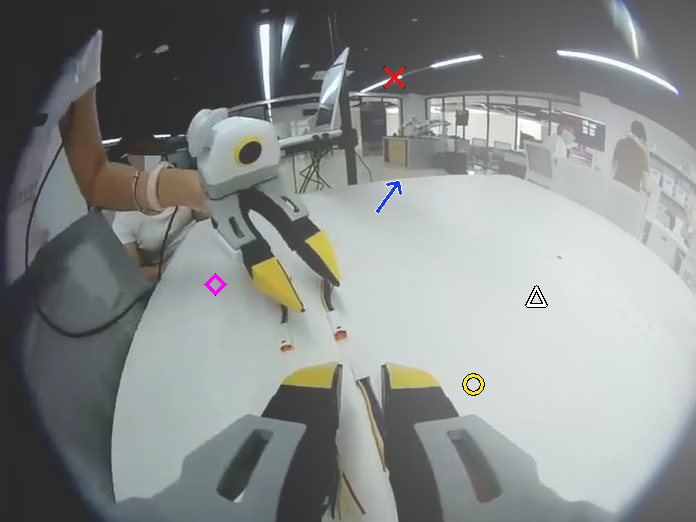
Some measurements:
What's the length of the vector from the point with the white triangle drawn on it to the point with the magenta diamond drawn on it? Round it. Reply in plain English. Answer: Just about 38 cm.
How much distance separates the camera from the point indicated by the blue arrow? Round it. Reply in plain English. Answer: 62 cm or so.
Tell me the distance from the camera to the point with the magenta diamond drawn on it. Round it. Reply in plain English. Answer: 25 cm or so.
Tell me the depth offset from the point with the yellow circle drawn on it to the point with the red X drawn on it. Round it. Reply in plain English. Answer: Approximately 435 cm.
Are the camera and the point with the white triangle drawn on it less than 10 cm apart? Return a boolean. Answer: False
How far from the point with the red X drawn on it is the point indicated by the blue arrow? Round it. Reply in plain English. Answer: It's about 614 cm.
